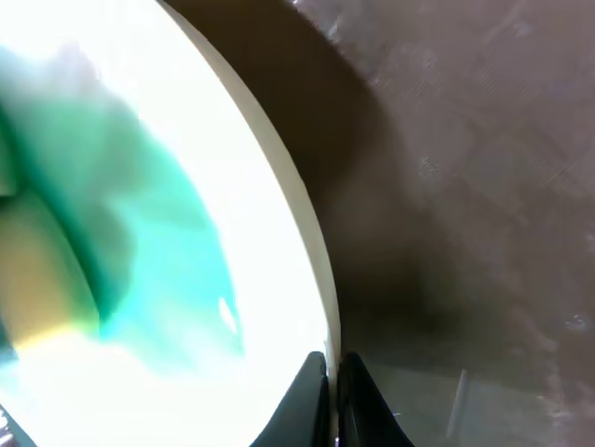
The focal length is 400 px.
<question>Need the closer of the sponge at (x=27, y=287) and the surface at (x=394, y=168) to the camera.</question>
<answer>the surface at (x=394, y=168)</answer>
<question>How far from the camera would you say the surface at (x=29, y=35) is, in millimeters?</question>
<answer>119 millimeters</answer>
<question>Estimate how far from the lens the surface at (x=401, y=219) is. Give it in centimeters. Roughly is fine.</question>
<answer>9 centimeters</answer>
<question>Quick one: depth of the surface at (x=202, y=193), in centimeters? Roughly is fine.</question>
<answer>11 centimeters</answer>
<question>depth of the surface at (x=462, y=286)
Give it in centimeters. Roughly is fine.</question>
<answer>8 centimeters</answer>
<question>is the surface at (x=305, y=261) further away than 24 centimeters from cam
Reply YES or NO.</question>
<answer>NO</answer>
